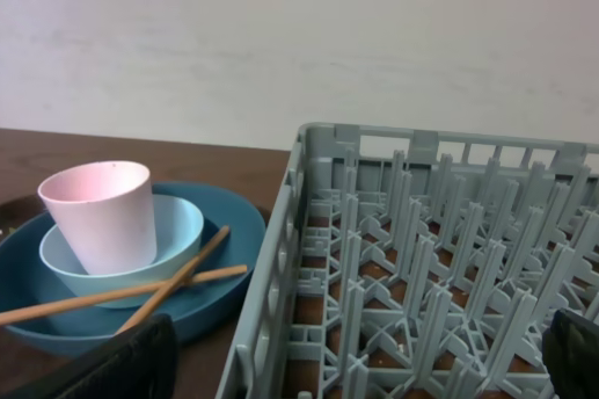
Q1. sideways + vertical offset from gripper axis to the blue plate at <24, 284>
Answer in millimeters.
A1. 253mm left, 101mm down.

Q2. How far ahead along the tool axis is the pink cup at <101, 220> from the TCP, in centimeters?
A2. 17.9cm.

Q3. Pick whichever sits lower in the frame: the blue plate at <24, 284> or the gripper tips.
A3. The gripper tips.

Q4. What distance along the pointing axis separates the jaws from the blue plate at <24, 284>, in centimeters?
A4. 16.1cm.

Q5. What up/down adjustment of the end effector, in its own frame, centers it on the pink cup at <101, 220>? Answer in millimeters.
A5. 55mm down.

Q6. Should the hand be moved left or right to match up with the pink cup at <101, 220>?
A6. Left.

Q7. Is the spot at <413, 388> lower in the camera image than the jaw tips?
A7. Yes.

